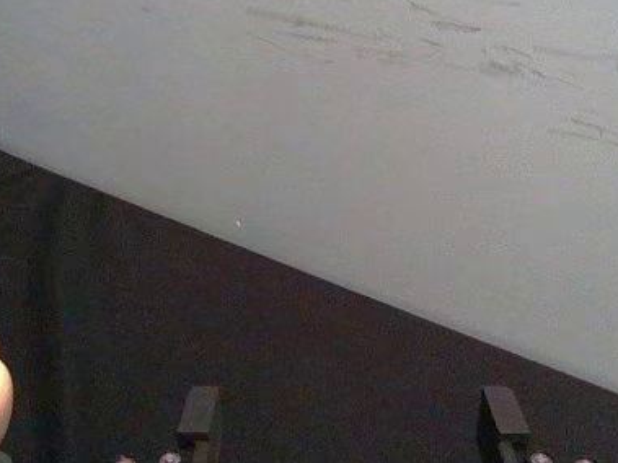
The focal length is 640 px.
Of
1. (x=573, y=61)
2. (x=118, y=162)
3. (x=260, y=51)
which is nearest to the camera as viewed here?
(x=573, y=61)

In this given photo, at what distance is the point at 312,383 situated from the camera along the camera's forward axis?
0.34m

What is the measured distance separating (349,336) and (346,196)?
0.09 metres

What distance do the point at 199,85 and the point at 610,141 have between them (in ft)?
0.81

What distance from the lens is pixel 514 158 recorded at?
349 millimetres

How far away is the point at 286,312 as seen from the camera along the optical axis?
15.38 inches

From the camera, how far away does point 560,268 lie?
366 mm

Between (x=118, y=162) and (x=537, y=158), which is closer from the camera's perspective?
(x=537, y=158)

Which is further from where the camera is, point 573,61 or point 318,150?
point 318,150

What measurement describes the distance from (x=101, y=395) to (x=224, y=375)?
61mm

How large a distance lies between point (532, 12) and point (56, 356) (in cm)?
29.8

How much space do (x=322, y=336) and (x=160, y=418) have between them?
4.12 inches

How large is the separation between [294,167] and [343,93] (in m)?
0.06

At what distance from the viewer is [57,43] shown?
1.474ft

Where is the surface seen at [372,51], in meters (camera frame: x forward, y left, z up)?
(0.356, -0.036, 0.101)

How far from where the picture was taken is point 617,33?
0.30 meters

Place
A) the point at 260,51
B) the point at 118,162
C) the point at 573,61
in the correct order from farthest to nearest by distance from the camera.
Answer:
the point at 118,162 → the point at 260,51 → the point at 573,61

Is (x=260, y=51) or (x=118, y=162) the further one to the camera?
(x=118, y=162)

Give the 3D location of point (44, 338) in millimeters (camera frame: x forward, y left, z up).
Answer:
(345, 140, -56)

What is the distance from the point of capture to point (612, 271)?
35.4cm

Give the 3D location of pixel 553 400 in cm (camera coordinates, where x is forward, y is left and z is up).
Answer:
(35.8, -13.6, -9.4)

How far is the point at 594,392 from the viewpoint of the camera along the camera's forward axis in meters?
0.37

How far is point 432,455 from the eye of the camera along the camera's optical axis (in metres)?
0.32
